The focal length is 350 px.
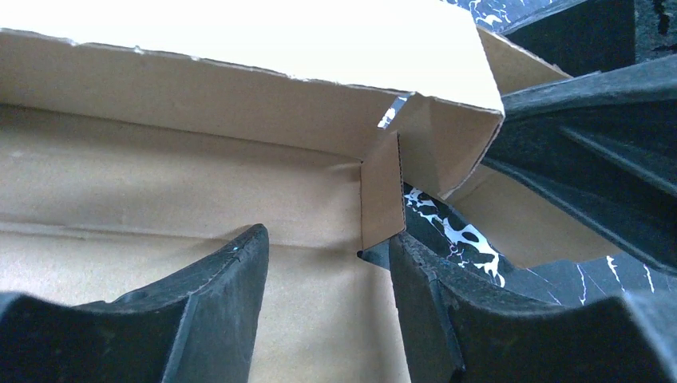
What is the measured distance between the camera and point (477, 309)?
64mm

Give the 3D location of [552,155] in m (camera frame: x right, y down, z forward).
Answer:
(0.066, -0.012, 0.102)

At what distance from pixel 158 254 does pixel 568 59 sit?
0.175 meters

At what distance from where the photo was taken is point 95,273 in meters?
0.127

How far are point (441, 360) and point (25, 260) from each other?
14.3 cm

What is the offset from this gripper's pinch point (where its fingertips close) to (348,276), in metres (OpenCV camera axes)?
(0.009, 0.018, 0.001)

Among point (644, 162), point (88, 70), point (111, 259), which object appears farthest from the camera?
point (111, 259)

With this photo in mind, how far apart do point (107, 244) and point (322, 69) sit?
10.5 centimetres

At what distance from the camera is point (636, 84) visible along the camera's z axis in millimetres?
78

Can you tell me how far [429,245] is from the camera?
6.79 inches

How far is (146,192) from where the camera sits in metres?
0.140

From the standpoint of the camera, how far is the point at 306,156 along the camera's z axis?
0.161 meters

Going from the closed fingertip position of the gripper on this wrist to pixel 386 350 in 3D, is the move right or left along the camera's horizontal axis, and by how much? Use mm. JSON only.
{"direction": "right", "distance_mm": 25}

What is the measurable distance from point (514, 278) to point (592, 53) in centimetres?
10.9

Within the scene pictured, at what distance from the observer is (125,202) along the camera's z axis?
0.448 ft

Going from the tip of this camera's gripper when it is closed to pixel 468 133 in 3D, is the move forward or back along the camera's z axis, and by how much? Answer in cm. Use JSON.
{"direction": "back", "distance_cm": 4.4}

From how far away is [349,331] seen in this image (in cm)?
14.3

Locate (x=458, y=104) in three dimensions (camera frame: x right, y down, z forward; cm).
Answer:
(3.6, -2.6, 9.8)

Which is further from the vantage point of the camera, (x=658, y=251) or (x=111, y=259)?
(x=111, y=259)

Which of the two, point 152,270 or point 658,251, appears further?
point 152,270

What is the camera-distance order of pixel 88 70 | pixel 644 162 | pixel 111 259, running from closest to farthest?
pixel 644 162 → pixel 88 70 → pixel 111 259

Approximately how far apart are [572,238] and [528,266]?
31mm

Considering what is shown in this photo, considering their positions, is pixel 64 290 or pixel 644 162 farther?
pixel 64 290

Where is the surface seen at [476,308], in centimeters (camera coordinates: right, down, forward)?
(2.7, 2.2, 6.5)

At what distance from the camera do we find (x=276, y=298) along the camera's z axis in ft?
0.460

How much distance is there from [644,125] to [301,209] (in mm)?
117

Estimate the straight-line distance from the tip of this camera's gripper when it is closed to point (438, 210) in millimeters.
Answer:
67
